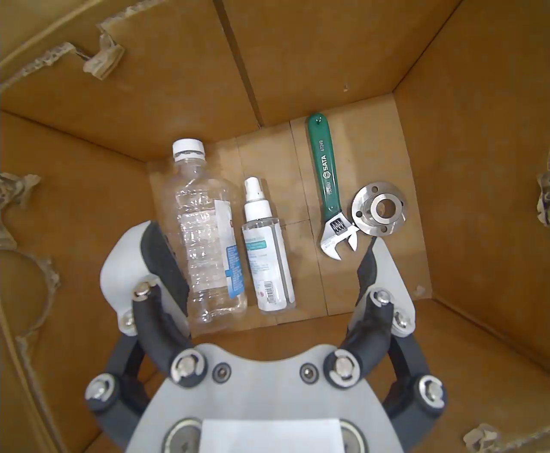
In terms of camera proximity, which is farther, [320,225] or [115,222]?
[320,225]

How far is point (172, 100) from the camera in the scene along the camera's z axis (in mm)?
158

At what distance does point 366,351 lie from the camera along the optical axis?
64 millimetres

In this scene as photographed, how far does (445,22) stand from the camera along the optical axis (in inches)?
5.19

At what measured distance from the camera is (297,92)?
0.188m

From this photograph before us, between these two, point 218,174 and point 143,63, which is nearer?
point 143,63

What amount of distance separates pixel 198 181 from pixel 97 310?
0.138 meters

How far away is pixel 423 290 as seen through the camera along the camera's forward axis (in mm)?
219

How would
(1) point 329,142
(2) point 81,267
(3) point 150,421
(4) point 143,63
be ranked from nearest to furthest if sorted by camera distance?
(3) point 150,421 → (4) point 143,63 → (2) point 81,267 → (1) point 329,142

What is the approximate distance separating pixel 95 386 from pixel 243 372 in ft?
0.167

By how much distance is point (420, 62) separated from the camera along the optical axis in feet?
0.557

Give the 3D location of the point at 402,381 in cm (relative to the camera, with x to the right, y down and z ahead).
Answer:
(4.8, 5.5, 6.9)

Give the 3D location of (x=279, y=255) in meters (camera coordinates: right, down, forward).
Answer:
(0.010, 0.025, 0.198)

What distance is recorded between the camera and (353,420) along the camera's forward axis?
49 millimetres

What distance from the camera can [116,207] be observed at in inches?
7.45

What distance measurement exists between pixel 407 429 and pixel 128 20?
0.205 meters

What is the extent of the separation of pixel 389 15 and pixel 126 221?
27.4cm

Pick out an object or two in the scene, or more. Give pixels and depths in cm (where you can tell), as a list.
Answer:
- green-handled wrench [328,188]: 21.4 cm
- spray bottle [262,252]: 19.6 cm
- metal flange [378,209]: 21.7 cm
- clear plastic bottle [205,241]
